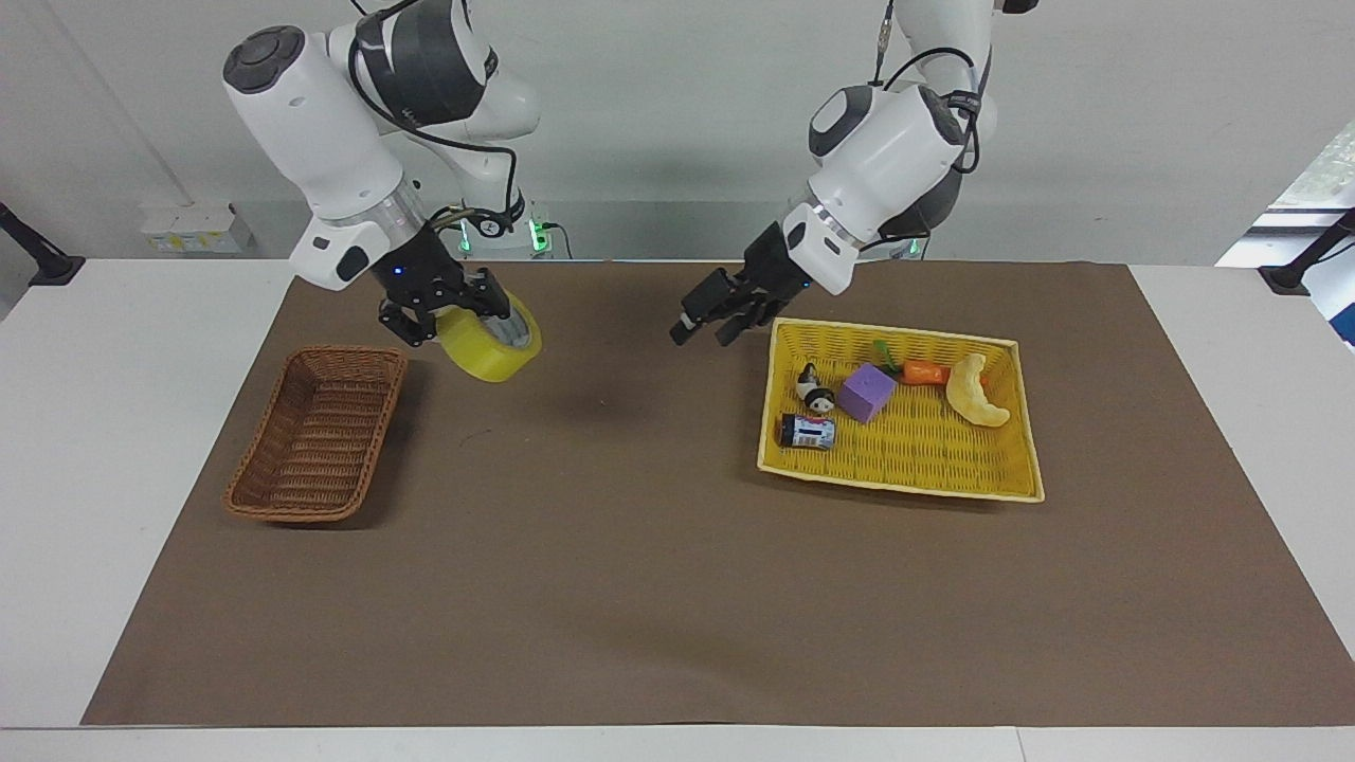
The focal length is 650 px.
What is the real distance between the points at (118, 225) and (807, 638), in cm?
226.1
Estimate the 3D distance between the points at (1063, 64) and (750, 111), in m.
0.77
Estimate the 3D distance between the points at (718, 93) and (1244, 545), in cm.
139.1
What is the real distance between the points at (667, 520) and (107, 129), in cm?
183.1
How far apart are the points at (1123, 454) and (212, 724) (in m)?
1.30
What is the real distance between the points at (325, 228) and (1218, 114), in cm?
215.3
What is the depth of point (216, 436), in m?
1.00
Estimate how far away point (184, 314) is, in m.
1.15
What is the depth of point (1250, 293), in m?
1.23
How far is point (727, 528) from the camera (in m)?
0.93
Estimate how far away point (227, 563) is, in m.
0.89
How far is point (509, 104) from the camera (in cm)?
110.7
